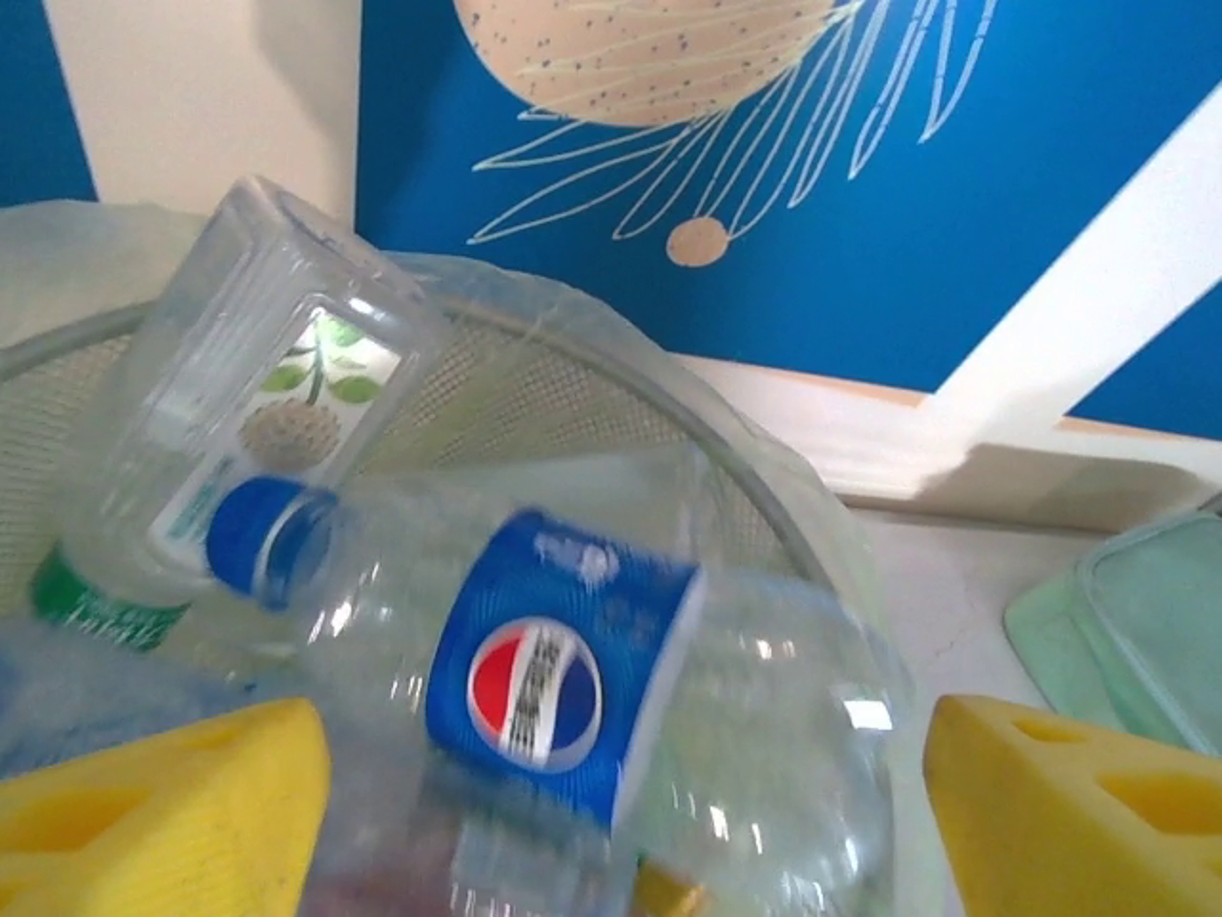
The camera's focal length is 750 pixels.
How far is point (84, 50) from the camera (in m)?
0.320
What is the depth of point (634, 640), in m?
0.142
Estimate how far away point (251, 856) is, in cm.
7.7
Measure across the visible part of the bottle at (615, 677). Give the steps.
True size ≈ 17.8 cm
Edge pixels: (223, 501), (889, 800)
Apparent size = √((889 − 223)² + (800 − 501)²) = 730 px
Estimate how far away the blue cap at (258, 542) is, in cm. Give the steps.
True size ≈ 2.9 cm
Edge pixels: (235, 591), (289, 479)
Apparent size = √((289 − 235)² + (591 − 479)²) = 124 px
Depth = focal length × true size ÷ apparent size = 750 × 2.9 ÷ 124 = 17.5 cm
